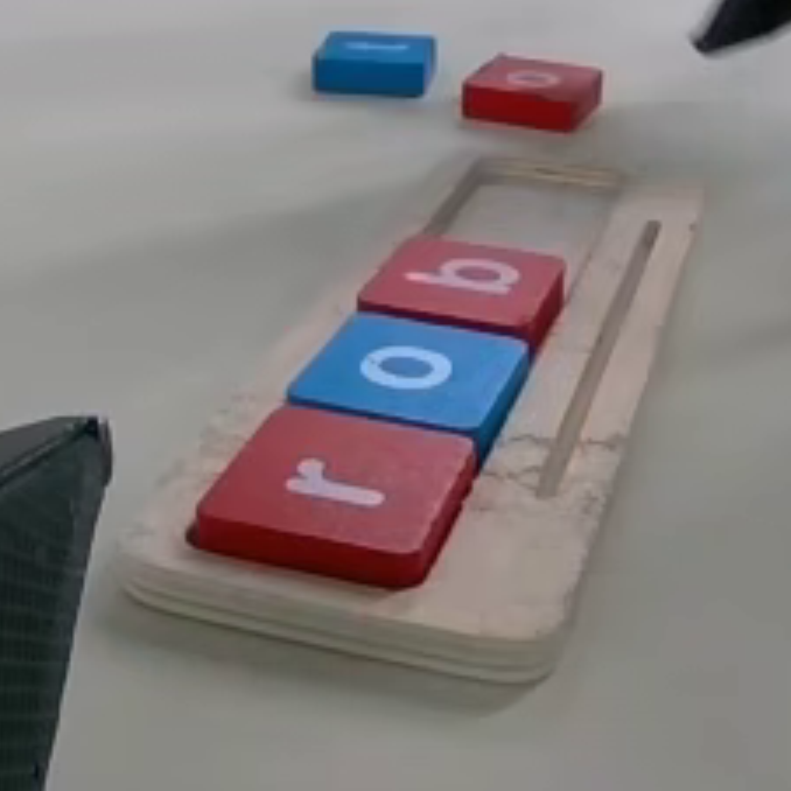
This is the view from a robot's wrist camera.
**Checking: how far is the blue block located at (x=414, y=372) from my camera right now?**
22.6 cm.

**Would a ruler show the red block located at (x=334, y=495) as wider than 2 cm? True or false?**
True.

**Depth reading at the red block located at (x=334, y=495)?**
19.4 cm.

